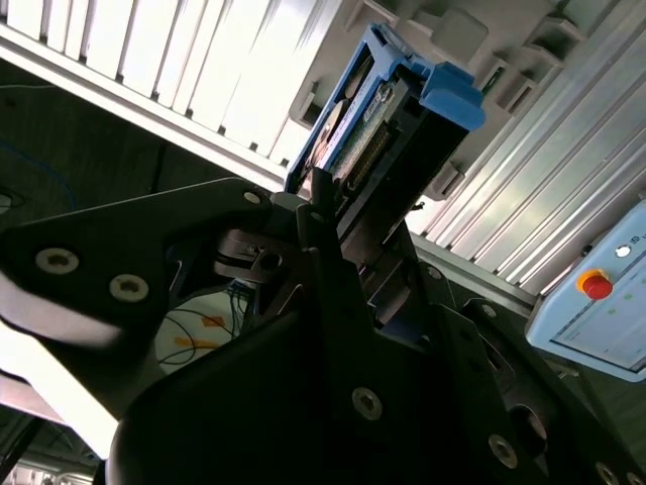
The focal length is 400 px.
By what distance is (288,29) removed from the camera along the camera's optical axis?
393 mm

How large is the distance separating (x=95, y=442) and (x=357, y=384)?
0.046m

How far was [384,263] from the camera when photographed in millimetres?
137

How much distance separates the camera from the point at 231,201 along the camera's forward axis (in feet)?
0.343

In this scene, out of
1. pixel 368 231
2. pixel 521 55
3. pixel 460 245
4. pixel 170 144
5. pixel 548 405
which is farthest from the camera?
pixel 170 144

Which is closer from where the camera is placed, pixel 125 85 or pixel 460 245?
pixel 125 85

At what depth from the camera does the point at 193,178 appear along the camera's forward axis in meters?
1.394

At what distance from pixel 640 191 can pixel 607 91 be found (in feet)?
0.442

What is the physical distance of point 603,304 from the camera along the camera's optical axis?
1.688 feet

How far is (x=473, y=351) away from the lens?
90mm

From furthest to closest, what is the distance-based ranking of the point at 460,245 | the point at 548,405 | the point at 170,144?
the point at 170,144 → the point at 460,245 → the point at 548,405

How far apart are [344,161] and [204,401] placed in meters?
0.112

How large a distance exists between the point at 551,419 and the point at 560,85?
418 mm

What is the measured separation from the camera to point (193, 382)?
0.064 m

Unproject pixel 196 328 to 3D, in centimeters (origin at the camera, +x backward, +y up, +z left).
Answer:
(-160.4, -35.7, 50.4)

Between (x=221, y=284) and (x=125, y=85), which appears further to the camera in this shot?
(x=125, y=85)

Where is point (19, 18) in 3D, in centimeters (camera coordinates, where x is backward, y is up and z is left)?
(-40.0, 22.4, 30.5)

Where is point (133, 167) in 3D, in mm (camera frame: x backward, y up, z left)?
(-1385, 254, 655)

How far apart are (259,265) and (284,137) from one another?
366 millimetres

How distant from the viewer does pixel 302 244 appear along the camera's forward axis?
0.105 metres

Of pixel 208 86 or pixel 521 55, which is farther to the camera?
pixel 208 86

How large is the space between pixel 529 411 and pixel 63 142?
1.610 m

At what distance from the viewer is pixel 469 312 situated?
0.121 m
